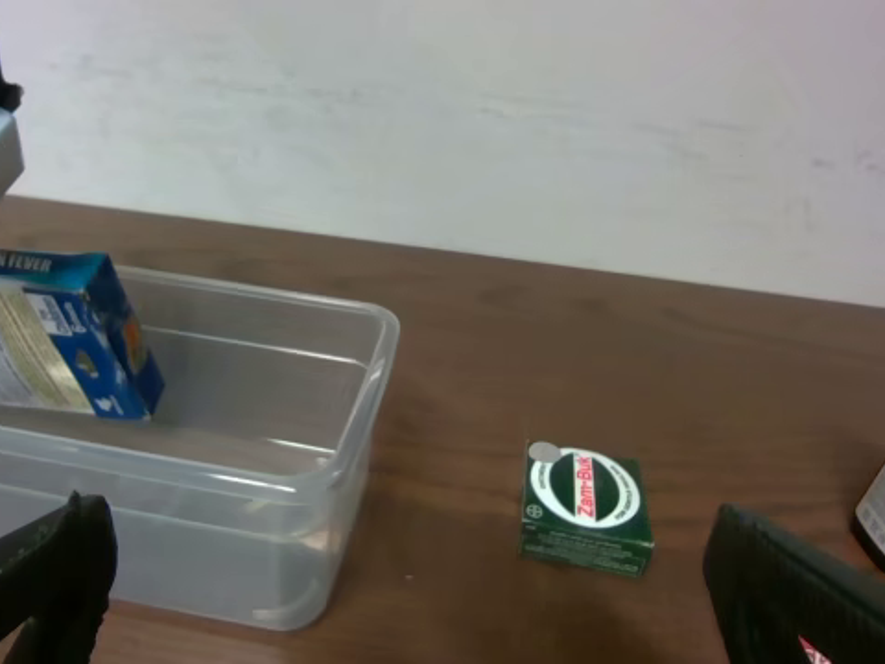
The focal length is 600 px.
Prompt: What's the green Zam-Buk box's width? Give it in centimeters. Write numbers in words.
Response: Six centimetres

